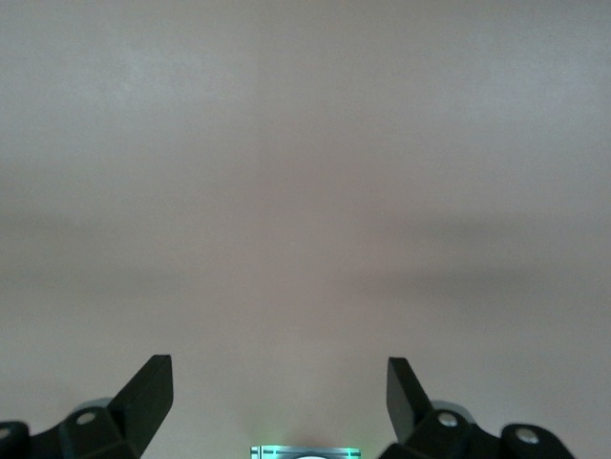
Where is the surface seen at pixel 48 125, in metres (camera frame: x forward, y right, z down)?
(0.517, -0.367, -0.149)

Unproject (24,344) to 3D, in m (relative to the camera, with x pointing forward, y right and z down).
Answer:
(0.605, -0.469, 0.188)

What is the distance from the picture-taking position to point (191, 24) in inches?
18.93

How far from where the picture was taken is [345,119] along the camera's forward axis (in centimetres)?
50.8

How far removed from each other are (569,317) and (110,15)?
79.7cm

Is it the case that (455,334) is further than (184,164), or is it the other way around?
(455,334)

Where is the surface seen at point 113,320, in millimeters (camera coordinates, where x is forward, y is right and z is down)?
(592, -314, 145)

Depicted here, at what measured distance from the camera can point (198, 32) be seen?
483mm

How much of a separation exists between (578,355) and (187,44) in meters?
0.754

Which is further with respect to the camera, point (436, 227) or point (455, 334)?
point (455, 334)

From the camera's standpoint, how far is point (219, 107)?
0.507 m

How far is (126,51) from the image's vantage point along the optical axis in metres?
0.490

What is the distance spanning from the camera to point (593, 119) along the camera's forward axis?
1.644ft

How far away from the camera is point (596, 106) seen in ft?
1.629

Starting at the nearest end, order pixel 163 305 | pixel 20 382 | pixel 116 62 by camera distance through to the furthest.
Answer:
pixel 116 62, pixel 163 305, pixel 20 382

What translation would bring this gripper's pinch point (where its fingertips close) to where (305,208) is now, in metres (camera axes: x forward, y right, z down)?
(0.377, 0.008, -0.092)

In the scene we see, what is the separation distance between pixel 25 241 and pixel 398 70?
0.604 metres

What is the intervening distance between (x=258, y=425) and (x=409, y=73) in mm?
609

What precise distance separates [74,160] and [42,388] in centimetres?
40.2

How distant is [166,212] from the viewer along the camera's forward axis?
54.6 centimetres

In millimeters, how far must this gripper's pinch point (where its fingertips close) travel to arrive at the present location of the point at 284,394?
507

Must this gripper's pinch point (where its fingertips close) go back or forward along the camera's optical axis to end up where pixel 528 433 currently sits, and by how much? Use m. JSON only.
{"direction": "back", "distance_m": 0.068}

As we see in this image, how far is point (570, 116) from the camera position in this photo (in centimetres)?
50.1

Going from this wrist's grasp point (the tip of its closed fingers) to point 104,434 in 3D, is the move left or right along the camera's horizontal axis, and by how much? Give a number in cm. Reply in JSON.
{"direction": "left", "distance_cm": 4.5}

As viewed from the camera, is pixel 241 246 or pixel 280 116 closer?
pixel 280 116

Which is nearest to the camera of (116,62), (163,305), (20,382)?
(116,62)

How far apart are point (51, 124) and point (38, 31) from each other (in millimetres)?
119
